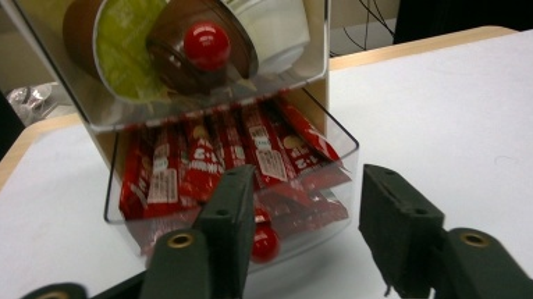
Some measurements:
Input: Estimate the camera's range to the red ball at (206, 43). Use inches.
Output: approx. 4.3 in
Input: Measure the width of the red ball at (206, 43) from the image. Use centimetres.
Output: approx. 1.7 cm
